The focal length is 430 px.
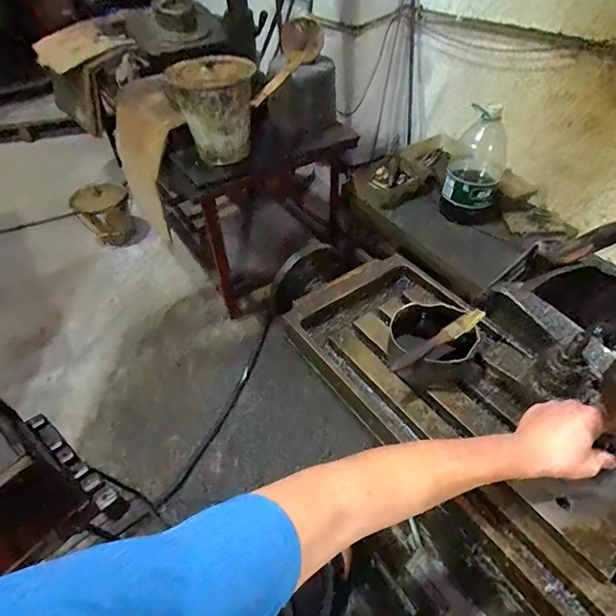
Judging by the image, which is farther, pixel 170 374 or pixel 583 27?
pixel 170 374

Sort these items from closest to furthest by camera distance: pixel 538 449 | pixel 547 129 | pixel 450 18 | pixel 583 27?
pixel 538 449, pixel 583 27, pixel 547 129, pixel 450 18

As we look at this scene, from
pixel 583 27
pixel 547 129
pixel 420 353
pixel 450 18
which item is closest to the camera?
pixel 420 353

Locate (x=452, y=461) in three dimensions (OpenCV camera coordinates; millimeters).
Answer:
(127, 135, 370)

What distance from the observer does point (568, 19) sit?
1326 mm

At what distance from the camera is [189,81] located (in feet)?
4.064

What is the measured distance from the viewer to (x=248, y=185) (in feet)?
5.746

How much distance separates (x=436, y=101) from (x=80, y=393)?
1943 mm

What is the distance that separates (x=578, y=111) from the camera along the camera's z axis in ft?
4.713

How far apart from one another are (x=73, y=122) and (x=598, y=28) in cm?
242.0

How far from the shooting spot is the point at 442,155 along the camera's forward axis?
1.707 metres

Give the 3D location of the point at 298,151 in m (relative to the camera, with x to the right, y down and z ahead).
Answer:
(-0.036, -0.600, 1.648)

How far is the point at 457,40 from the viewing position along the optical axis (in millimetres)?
1769

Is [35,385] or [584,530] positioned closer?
[584,530]

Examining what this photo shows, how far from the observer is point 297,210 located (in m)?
1.986

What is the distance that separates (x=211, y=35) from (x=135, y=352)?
1245 mm

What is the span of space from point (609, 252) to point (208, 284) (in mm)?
1607

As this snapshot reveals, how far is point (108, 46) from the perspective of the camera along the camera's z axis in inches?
85.00

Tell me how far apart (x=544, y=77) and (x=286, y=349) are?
1.280m

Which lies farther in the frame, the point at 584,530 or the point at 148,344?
the point at 148,344

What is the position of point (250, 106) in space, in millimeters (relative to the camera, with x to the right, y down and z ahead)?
(-175, -620, 1329)

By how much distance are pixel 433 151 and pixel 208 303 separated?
115.7cm

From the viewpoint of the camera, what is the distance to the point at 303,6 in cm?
217.0
